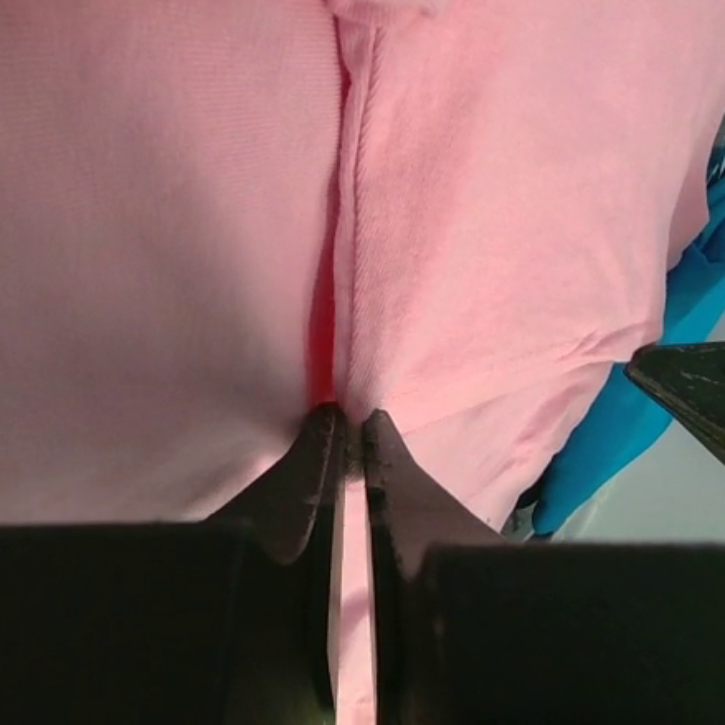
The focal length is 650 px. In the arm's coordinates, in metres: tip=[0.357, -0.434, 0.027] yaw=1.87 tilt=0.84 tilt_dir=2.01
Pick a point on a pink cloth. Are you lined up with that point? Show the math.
Pink cloth: pixel (175, 189)
Spot straight below the gripper: (347, 411)
Offset right in the picture: about -0.030 m
Offset up in the picture: about 0.071 m
Picture right, in the arm's axes = (cos(yaw), sin(yaw)) = (cos(1.87), sin(1.87)) = (-0.295, 0.956)
Picture up, in the arm's axes = (-sin(yaw), cos(yaw)) = (-0.956, -0.295)
Move = offset right * picture right + offset up * picture up = -0.030 * (-0.295, 0.956) + 0.071 * (-0.956, -0.295) = (-0.059, -0.050) m
New position = tip + move = (0.357, -0.434) + (-0.059, -0.050) = (0.298, -0.484) m
Length of the move = sqrt((-0.059)^2 + (-0.050)^2) = 0.077 m
Lined up (within 0.02 m)? 0.077 >= 0.02, so no
